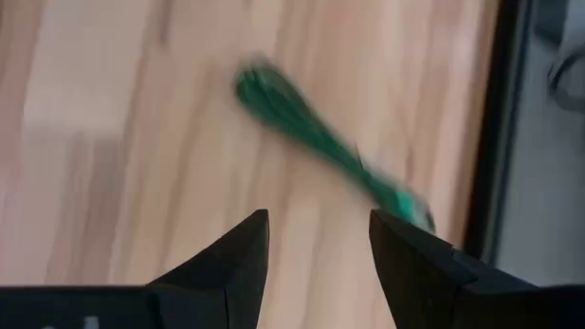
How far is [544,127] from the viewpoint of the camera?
0.26m

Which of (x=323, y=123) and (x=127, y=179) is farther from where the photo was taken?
(x=323, y=123)

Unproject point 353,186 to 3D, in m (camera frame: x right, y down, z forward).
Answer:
(0.041, 0.015, 0.206)

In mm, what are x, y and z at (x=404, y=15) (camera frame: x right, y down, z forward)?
(80, -106, 219)

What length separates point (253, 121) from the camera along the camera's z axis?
180 mm

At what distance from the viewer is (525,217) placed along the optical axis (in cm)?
25.3

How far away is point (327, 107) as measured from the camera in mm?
198

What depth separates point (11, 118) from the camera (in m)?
0.14

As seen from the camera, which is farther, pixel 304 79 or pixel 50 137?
pixel 304 79

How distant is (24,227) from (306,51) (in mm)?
173

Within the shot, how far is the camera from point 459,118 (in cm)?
24.1

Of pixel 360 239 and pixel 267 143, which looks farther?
pixel 360 239

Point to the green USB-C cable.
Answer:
[320,137]

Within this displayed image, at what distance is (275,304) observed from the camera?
0.614 ft

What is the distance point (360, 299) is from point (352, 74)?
0.503ft

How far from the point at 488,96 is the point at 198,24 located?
228mm

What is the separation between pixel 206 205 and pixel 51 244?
0.239 feet

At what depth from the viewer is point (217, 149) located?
6.79 inches
